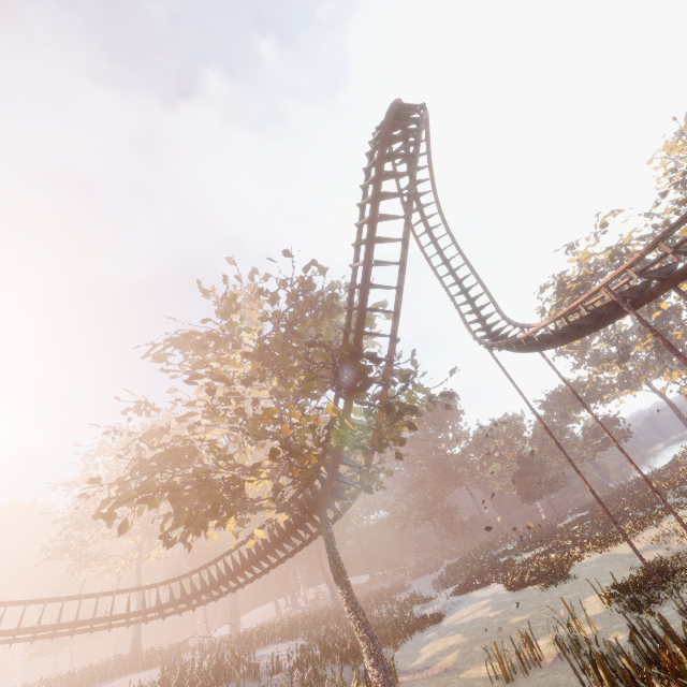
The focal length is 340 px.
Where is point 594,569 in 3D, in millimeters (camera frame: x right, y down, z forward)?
(14480, 13053, 19844)

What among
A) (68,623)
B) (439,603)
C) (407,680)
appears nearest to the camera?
(407,680)

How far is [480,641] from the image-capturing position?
637 inches

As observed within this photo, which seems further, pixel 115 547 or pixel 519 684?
pixel 115 547

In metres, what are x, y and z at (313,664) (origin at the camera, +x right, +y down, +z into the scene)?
(-1.68, 18.29, 19.55)

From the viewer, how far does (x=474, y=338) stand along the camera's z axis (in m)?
20.3

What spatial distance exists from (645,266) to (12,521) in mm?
89796

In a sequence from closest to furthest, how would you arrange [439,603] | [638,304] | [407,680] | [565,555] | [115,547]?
[638,304] < [407,680] < [565,555] < [439,603] < [115,547]

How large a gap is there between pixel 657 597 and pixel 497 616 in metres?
9.10

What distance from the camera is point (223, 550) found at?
167ft

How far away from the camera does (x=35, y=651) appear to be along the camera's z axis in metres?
47.7

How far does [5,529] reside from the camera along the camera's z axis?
6034cm

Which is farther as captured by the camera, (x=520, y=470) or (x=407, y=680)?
(x=520, y=470)

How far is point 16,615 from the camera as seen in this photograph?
5484 centimetres

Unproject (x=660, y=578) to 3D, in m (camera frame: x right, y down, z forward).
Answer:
(12.78, 9.45, 13.84)

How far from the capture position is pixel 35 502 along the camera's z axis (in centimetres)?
6475

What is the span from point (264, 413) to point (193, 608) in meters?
19.8

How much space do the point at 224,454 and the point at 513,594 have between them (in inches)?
803

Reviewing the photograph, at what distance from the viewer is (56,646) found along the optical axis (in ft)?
155

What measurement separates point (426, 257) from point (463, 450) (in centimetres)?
4564

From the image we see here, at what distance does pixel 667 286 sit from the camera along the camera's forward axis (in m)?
9.91

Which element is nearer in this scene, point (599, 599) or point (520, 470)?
point (599, 599)

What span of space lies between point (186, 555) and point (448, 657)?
43.4 meters
